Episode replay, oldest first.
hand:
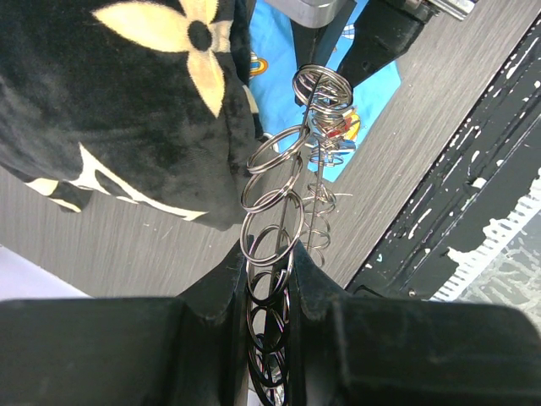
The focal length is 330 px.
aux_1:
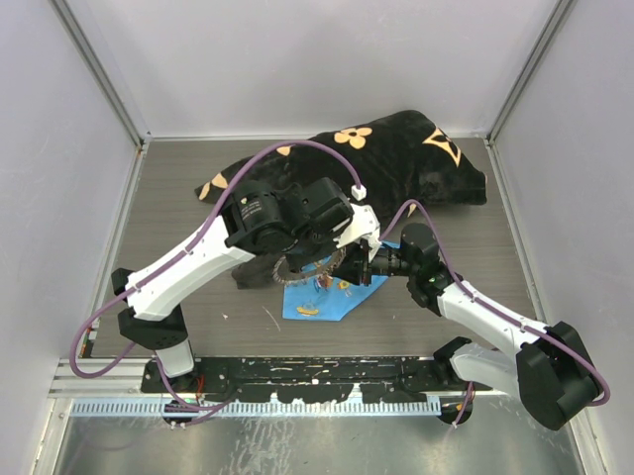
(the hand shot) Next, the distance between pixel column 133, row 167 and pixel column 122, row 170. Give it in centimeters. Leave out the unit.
1.1
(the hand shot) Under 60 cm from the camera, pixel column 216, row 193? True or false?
True
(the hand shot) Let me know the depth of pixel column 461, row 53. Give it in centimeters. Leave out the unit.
34.8
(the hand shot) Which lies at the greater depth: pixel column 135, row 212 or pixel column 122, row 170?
pixel column 135, row 212
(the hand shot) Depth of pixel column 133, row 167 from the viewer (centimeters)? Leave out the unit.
31.2
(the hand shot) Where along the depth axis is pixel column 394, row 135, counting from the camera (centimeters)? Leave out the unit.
39.8
